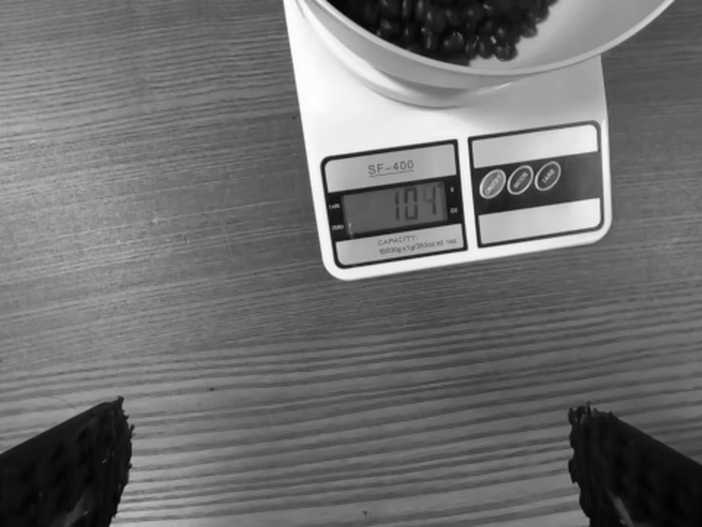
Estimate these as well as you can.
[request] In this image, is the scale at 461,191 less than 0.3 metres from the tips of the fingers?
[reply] Yes.
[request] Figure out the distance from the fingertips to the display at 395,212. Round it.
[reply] Approximately 0.16 metres.
